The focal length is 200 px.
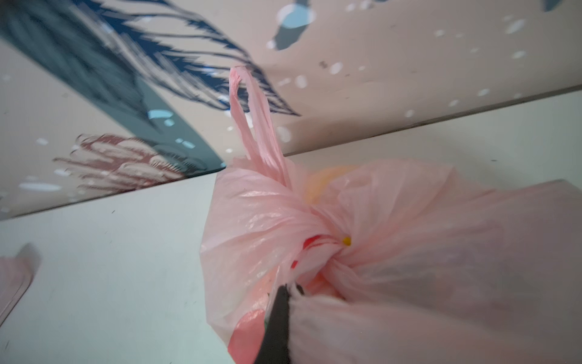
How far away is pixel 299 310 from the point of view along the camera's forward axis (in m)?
0.076

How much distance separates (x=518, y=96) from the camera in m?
0.242

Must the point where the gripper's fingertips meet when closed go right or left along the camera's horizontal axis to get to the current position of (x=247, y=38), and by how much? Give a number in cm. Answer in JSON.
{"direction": "left", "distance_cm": 3.8}

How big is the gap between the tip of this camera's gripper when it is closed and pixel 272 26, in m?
0.196

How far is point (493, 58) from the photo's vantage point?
205mm

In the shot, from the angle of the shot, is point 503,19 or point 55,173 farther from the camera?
point 55,173

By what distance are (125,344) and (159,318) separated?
0.174 feet

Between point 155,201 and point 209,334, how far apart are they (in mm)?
218

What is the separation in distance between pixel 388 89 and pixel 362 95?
0.029 meters

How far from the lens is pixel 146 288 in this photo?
28.1 centimetres

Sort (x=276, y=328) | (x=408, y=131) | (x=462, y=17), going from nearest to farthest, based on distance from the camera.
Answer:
(x=276, y=328) → (x=462, y=17) → (x=408, y=131)

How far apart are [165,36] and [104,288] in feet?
1.117

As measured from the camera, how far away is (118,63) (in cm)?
20.2

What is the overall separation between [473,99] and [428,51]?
0.101 m

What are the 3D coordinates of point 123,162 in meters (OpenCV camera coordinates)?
(-0.272, -0.025, 0.333)

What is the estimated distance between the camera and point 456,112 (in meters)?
0.261

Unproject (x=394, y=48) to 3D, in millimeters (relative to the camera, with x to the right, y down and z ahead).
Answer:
(101, -118, 197)

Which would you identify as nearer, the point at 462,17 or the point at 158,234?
the point at 462,17

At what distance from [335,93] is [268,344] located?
23.2cm

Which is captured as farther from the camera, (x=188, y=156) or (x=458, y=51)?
(x=188, y=156)

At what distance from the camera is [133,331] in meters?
0.261

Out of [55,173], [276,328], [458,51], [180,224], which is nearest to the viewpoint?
[276,328]

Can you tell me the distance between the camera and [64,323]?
29.9 cm

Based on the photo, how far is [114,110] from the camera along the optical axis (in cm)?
24.8

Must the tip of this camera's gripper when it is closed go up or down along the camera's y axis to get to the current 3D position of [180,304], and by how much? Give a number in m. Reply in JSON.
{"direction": "down", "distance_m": 0.097}

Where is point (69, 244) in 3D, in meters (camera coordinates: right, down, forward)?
(-0.398, 0.110, 0.366)

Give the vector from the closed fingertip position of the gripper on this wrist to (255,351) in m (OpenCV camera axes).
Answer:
(-0.021, 0.053, 0.036)
